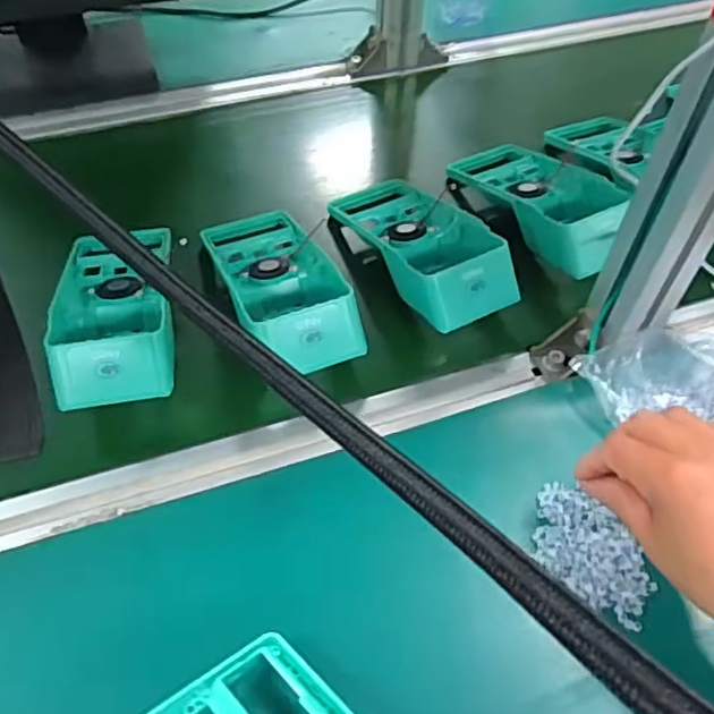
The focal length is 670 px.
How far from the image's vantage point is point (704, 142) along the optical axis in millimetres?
360

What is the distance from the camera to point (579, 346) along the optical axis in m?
0.502

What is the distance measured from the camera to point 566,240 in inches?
21.53

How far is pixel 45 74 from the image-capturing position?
30.23 inches

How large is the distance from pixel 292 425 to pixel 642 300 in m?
0.254

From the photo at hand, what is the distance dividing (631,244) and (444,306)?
13.8 centimetres

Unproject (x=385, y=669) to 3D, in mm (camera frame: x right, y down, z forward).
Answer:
(17, 181, 390)

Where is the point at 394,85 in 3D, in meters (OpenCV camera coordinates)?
(0.045, -0.320, 0.796)

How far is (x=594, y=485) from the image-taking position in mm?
404

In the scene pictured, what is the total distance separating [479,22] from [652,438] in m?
0.656

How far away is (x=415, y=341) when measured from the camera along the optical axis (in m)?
0.539

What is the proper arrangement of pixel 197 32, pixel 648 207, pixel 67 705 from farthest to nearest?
pixel 197 32 > pixel 648 207 > pixel 67 705

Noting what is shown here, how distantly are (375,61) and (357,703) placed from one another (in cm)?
65.0

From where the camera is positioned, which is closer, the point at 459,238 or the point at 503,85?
the point at 459,238

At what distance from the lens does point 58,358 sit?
1.497 feet

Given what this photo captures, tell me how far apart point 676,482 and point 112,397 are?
0.350 metres

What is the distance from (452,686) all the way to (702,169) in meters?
0.321

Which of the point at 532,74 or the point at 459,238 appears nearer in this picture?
the point at 459,238

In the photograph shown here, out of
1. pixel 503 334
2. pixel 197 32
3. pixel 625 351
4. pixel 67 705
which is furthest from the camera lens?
pixel 197 32

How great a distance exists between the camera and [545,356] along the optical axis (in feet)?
1.687

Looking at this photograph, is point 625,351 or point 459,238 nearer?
point 625,351

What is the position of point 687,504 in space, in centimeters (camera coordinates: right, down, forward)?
(16.7, 7.5, 34.1)

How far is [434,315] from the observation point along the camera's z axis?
1.677 feet
